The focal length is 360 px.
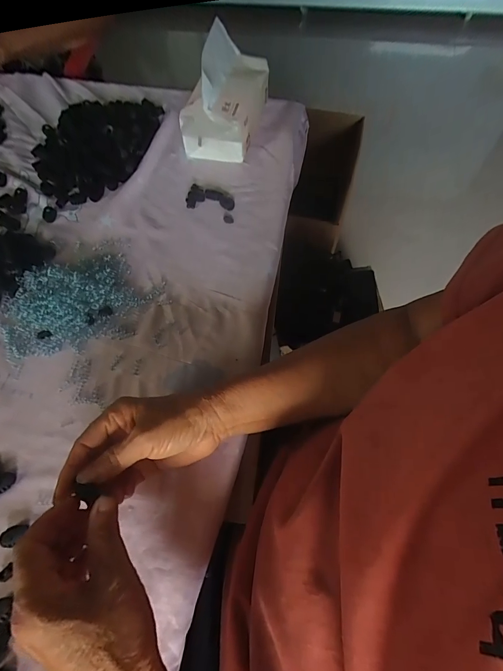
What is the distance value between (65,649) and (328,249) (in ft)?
2.359

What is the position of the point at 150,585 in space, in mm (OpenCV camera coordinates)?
(-86, 214, 305)

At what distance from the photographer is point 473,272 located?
271 mm

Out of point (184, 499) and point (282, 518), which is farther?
point (184, 499)

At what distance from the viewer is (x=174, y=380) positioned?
38.3 cm

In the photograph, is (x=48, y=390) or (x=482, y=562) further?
(x=48, y=390)

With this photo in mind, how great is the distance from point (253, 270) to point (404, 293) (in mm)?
1520

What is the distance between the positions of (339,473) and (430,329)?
144 mm

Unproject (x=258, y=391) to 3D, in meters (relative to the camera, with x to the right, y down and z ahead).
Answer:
(0.007, 0.051, 0.322)

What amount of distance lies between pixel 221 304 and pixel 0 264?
0.902ft

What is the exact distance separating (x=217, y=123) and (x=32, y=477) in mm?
471

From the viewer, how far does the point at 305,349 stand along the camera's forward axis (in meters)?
0.349

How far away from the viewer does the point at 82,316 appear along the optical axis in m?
0.409

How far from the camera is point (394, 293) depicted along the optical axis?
1738 mm

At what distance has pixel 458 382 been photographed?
203mm

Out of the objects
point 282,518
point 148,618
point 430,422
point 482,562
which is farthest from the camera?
point 282,518

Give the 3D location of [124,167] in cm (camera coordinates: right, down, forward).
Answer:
(-18.1, -24.0, 50.8)

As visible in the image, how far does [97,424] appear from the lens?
0.990 ft

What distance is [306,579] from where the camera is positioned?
0.764ft

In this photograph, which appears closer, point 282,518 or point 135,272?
point 282,518

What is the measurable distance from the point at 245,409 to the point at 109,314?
0.686 ft

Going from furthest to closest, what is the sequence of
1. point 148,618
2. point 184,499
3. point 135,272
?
1. point 135,272
2. point 184,499
3. point 148,618

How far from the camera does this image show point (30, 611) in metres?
0.209
